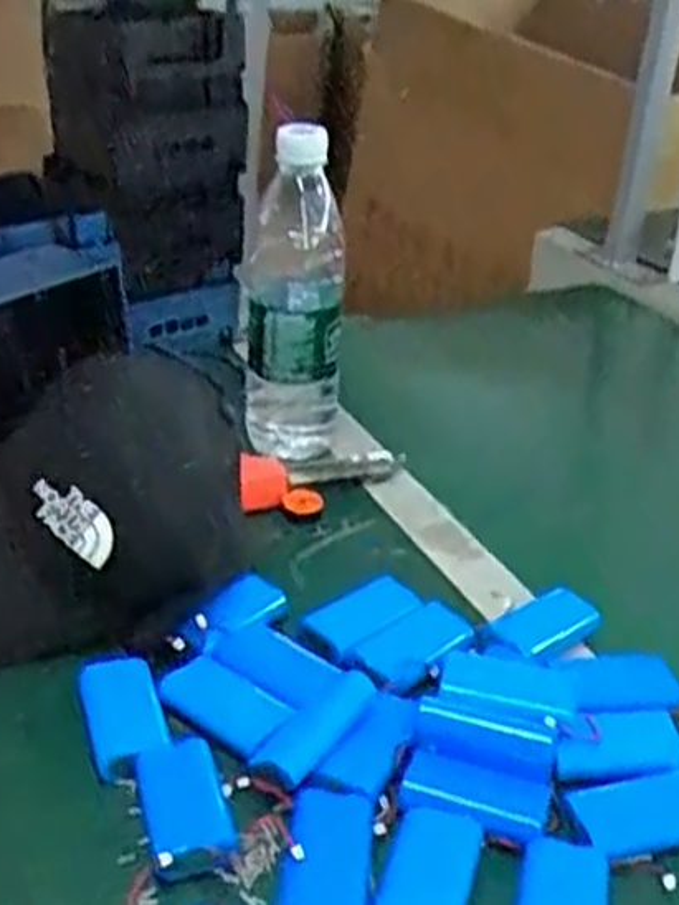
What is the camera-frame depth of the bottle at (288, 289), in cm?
82.7
